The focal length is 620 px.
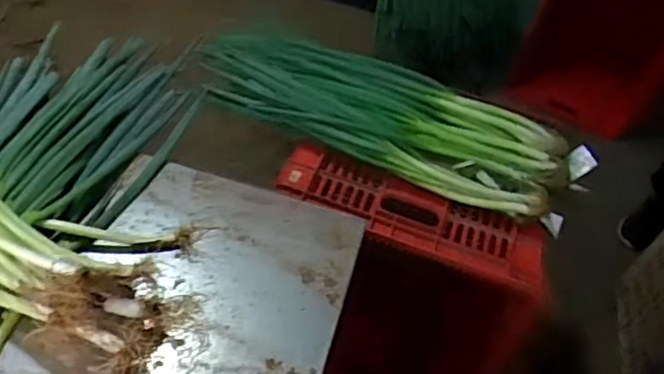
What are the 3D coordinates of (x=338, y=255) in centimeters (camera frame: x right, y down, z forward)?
(0.8, 8.3, 75.3)

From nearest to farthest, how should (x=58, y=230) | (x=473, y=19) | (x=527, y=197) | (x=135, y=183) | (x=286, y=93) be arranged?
(x=58, y=230)
(x=135, y=183)
(x=527, y=197)
(x=286, y=93)
(x=473, y=19)

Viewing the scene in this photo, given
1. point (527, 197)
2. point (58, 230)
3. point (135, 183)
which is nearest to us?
point (58, 230)

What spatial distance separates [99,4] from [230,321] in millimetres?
1884

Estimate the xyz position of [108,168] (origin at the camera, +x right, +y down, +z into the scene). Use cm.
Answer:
(-28.4, -2.4, 78.3)

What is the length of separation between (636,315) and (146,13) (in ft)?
6.21

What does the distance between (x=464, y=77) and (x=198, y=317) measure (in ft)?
5.33

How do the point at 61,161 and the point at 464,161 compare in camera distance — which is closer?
the point at 61,161

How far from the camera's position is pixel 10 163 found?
72.2cm

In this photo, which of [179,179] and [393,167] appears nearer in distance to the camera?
[179,179]

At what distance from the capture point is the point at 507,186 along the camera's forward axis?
101.6 cm

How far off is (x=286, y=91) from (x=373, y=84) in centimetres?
16.2

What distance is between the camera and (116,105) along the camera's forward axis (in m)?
0.83

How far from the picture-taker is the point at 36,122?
78.7 cm

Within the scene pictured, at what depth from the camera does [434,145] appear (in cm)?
107.3

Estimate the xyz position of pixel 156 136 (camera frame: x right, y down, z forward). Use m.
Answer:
(-0.239, -0.068, 0.841)

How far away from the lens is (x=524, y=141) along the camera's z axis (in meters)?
1.06

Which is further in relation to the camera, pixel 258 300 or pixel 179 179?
pixel 179 179

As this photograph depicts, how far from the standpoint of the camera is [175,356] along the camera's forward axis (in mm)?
652

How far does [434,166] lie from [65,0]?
5.631 feet

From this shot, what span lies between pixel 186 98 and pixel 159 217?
242mm

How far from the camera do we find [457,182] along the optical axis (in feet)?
3.39

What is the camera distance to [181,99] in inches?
36.35
